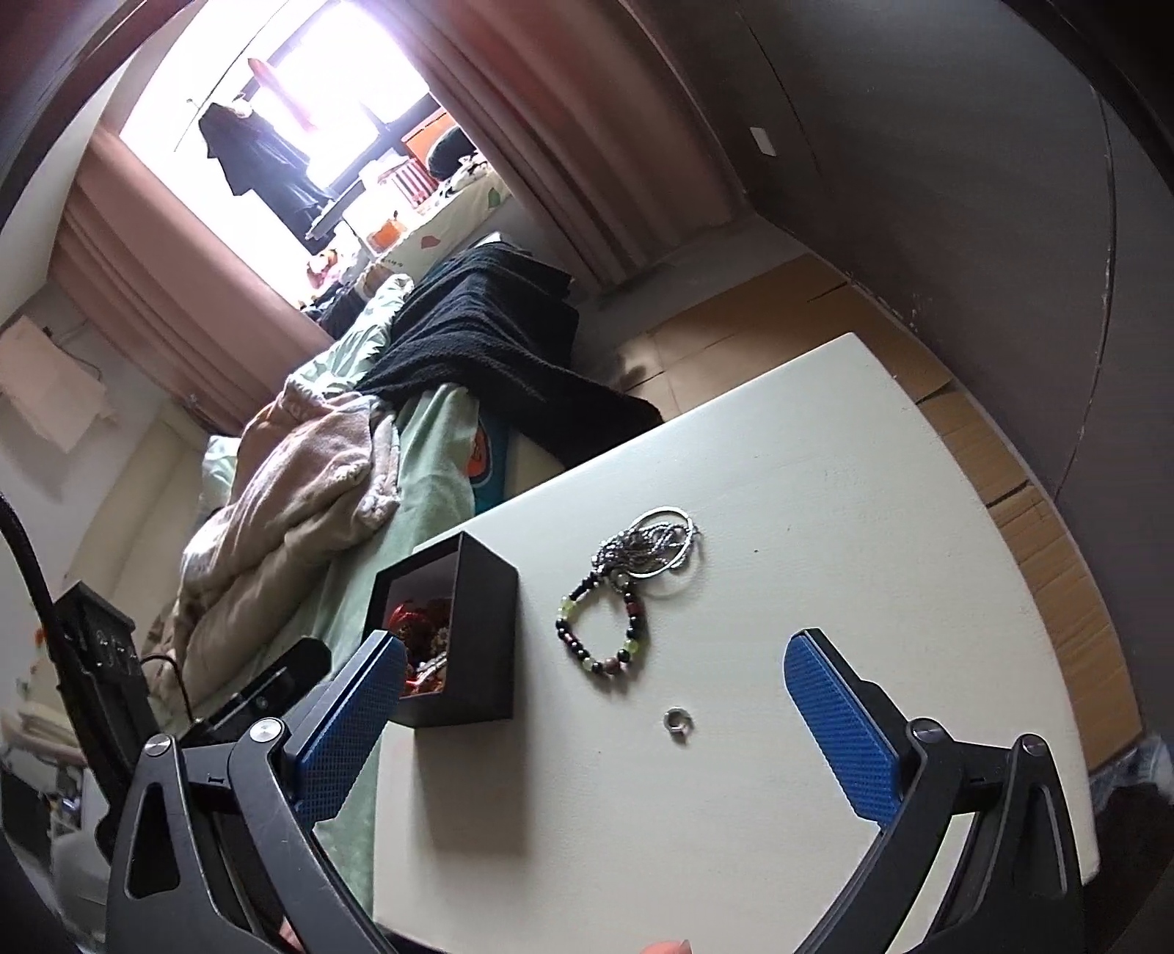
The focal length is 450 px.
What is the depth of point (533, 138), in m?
1.033
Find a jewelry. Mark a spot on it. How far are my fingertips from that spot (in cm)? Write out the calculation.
Where the fingertips would meet: at (597, 629), depth ≈ 12.9 cm
Jewelry: at (642, 551), depth ≈ 26.8 cm
Ahead = object depth - fingertip depth = 26.8 - 12.9 = 13.9 cm
Right of the fingertips ≈ 2.8 cm
Down from the fingertips ≈ -0.9 cm
Distance = √(ahead² + right² + down²) = √(13.9² + 2.8² + (-0.9)²) = 14.2 cm
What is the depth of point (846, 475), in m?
0.218
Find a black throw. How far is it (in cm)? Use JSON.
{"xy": [486, 323], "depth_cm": 81.2}
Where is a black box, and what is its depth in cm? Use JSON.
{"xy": [458, 568], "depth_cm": 27.0}
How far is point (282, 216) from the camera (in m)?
1.376
